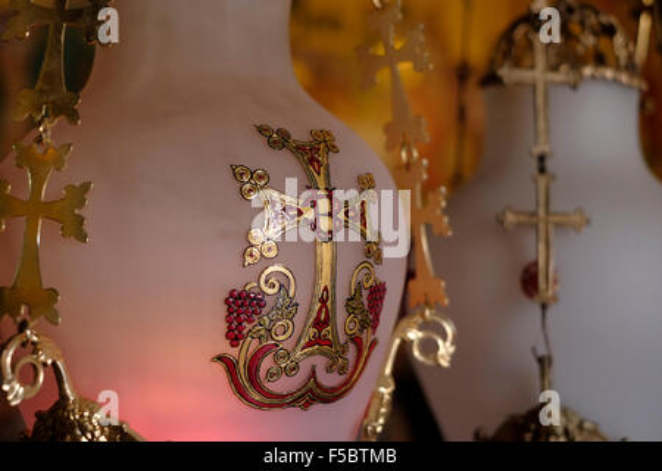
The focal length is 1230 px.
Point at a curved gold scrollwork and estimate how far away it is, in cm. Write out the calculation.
Pixel: (417, 340)
Endpoints: (361, 437), (440, 312)
Size in the image = sqrt((440 - 361)^2 + (437 - 312)^2) = 148 px
Real size: about 8.2 cm
Distance from the camera = focal length * real size / size in the image = 1230 * 8.2 / 148 = 68.1 cm
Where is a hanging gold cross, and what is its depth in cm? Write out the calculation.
Pixel: (545, 233)
Endpoints: (542, 174), (547, 305)
Size in the image = sqrt((547 - 542)^2 + (305 - 174)^2) = 131 px
Real size: about 8.2 cm
Distance from the camera = focal length * real size / size in the image = 1230 * 8.2 / 131 = 77.0 cm
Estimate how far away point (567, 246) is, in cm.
78.1
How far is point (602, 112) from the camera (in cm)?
80.7
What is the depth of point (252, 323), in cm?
58.2
